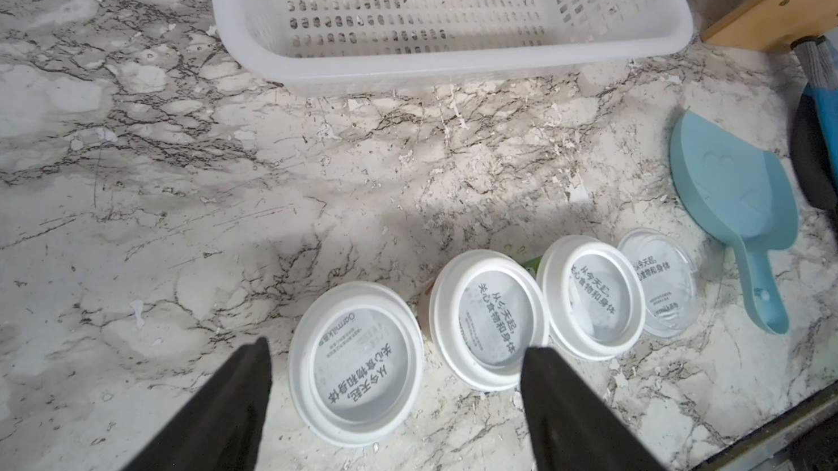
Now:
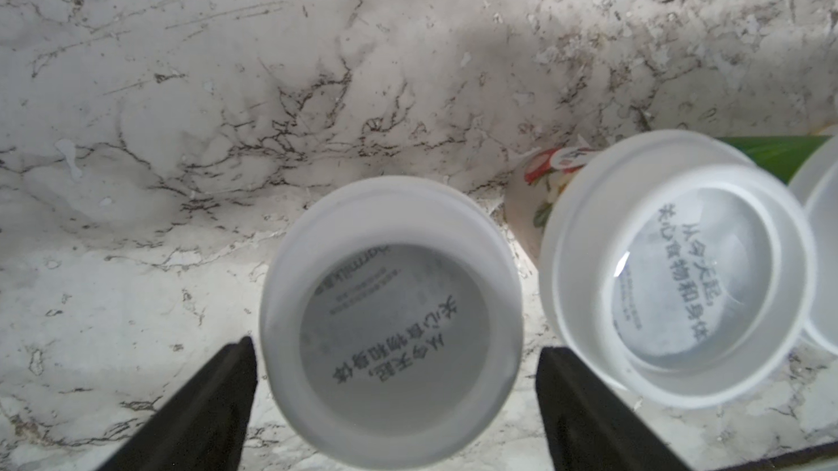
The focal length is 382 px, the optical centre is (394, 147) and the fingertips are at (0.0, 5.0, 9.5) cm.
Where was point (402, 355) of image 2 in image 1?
[365, 381]
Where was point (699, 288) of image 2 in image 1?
[505, 324]
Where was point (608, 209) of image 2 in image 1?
[449, 286]
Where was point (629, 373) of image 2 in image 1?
[478, 369]
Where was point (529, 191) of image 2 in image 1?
[427, 299]
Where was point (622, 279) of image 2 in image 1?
[468, 323]
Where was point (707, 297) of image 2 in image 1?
[510, 329]
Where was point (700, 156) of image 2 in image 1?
[484, 256]
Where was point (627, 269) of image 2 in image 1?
[469, 317]
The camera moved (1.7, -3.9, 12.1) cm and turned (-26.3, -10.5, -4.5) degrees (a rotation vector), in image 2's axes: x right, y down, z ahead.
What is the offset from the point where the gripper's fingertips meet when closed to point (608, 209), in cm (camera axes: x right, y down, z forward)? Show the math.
Match in image 1: (449, 286)
Lens distortion: small, but non-square pixels can throw off triangulation
Estimated depth ≈ 9.2 cm
Right of the camera = (x − centre x) × depth / focal length = (608 − 394) × 9.2 / 382 = 5.2 cm
Down from the camera = (y − centre y) × depth / focal length = (209 − 147) × 9.2 / 382 = 1.5 cm
From the fingertips = (right, down, depth) − fingertips = (5.2, 1.5, 9.2) − (0.0, 5.0, 9.5) = (5.2, -3.5, -0.3) cm
Between the fingers? no
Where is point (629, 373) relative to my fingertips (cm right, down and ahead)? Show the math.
Match in image 1: (478, 369)
Lens distortion: small
Corrected for the turn = (478, 369) rotated by (26.3, 10.5, 4.5) degrees = (528, 186)
Shift in y = 186 − 373 = -187 px
Pixels from centre = 186 − 147 = 39 px
Depth = (focal length × move down − pixels from centre × move ahead) / shift = (382 × (-3.9) − 39 × 12.1) / (-187) = (-1489.8 − 471.9) / (-187) = -1961.7 / (-187) = 10.5 cm
Right of the camera ≈ 6.5 cm
Down from the camera ≈ 5.8 cm
From the fingertips = (right, down, depth) − fingertips = (6.5, 5.8, 10.5) − (0.0, 5.0, 9.5) = (6.5, 0.8, 1.0) cm
Between the fingers? no
